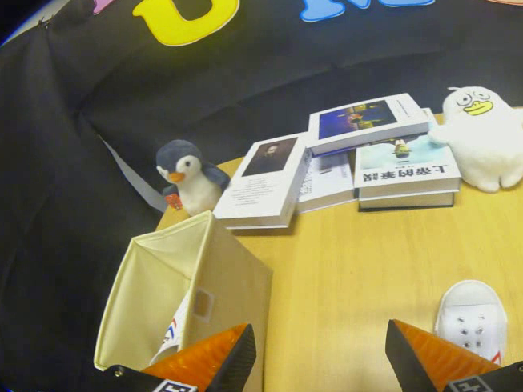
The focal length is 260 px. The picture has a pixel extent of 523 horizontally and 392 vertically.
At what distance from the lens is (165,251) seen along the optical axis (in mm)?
414

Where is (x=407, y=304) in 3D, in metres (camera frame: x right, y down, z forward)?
(0.186, 0.161, 0.276)

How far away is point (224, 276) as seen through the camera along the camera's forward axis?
1.006ft

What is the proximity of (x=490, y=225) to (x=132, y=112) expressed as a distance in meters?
1.120

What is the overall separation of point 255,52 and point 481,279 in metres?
0.784

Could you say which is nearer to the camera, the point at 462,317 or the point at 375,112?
the point at 462,317

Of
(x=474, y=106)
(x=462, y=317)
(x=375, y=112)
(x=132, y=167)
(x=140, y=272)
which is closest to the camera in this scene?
(x=462, y=317)

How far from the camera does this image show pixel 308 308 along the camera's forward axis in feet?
1.148

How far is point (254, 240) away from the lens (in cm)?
51.3

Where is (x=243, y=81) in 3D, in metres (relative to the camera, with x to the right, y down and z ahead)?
(-0.072, -0.393, 0.720)

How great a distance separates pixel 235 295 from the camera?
1.029ft

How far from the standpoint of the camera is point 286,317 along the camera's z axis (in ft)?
1.163

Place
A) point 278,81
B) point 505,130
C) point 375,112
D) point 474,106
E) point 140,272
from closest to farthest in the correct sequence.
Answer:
point 505,130 → point 474,106 → point 140,272 → point 375,112 → point 278,81

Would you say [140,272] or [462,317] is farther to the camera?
[140,272]

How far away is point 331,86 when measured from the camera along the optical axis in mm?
667

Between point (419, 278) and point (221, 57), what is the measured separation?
0.791 meters

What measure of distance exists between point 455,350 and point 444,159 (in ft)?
1.201

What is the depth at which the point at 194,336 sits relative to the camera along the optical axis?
0.715ft

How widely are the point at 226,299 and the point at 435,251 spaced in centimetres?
29.7

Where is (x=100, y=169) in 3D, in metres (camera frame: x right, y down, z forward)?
(-0.701, -0.152, 0.974)

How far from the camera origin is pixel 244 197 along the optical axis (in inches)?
20.07

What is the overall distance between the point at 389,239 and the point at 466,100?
1.001 feet

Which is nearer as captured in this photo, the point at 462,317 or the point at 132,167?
the point at 462,317
